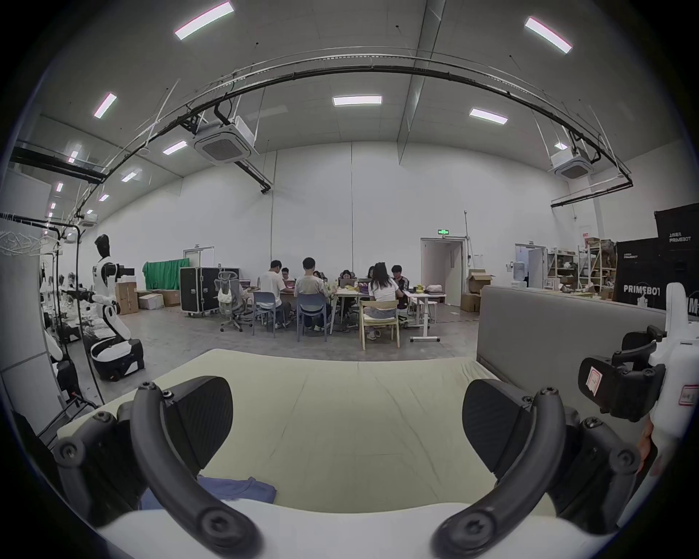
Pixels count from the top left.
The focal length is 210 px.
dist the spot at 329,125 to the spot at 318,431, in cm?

around 681.5 centimetres

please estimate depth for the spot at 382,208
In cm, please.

around 596.8 centimetres

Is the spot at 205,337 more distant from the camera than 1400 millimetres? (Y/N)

Y

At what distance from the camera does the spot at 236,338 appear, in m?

around 3.158 metres

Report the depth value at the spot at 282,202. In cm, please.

around 616.1 centimetres

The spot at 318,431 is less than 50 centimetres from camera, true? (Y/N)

N

